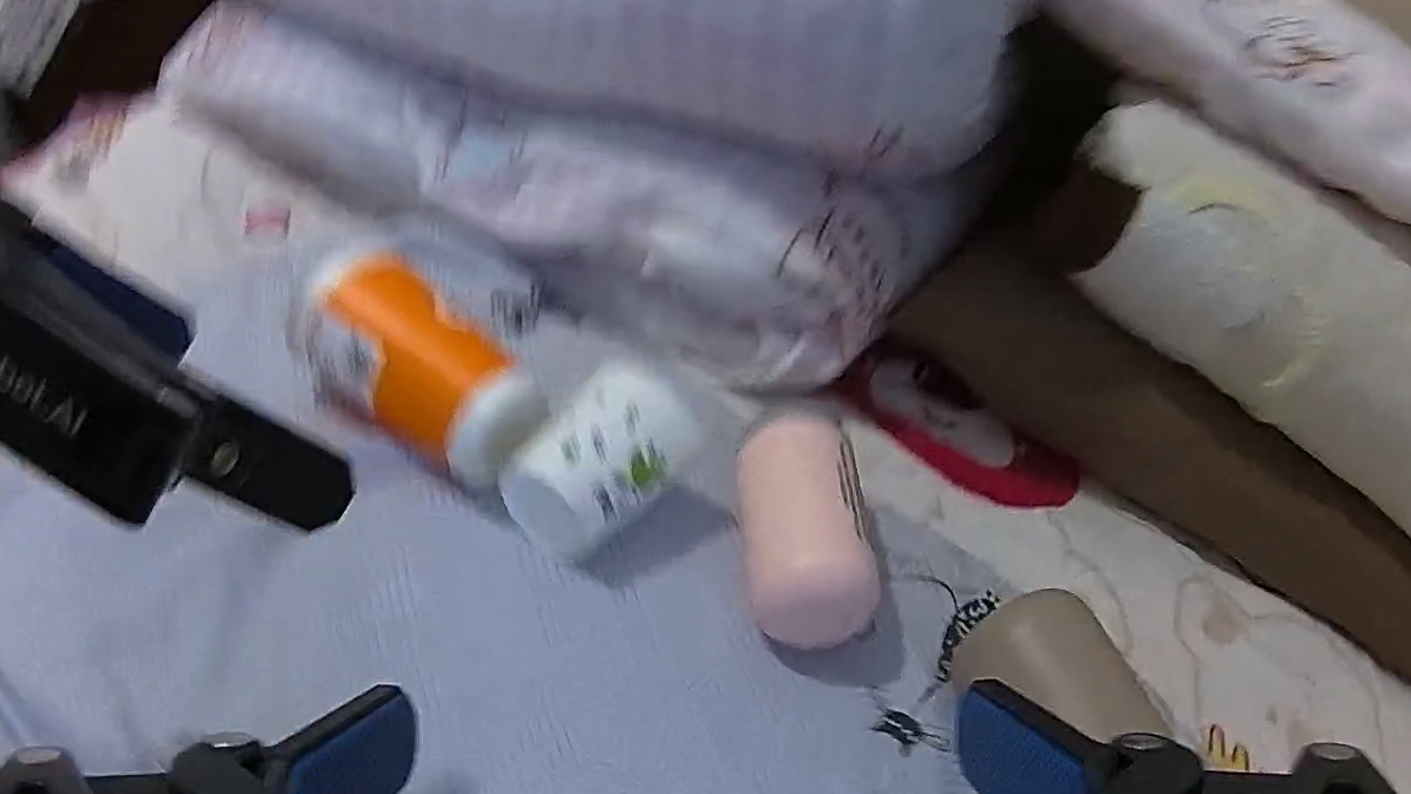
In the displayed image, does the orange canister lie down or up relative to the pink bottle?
Up
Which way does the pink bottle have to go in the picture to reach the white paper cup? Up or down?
Up
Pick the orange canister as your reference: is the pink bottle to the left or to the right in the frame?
Right
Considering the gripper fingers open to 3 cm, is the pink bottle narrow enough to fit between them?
No
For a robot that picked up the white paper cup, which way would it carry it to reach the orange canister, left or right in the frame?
Left
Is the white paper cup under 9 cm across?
Yes
